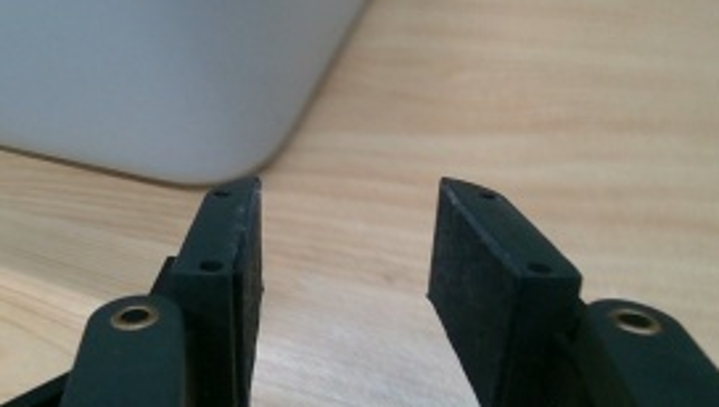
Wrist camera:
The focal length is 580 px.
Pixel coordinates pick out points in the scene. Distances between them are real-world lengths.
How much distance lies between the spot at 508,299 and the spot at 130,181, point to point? 14.8 centimeters
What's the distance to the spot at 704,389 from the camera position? 6.1 centimeters
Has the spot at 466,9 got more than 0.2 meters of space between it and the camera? yes
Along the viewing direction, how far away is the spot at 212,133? 16.2 centimeters
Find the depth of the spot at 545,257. 7.7 centimeters
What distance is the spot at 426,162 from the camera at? 19.3 centimeters
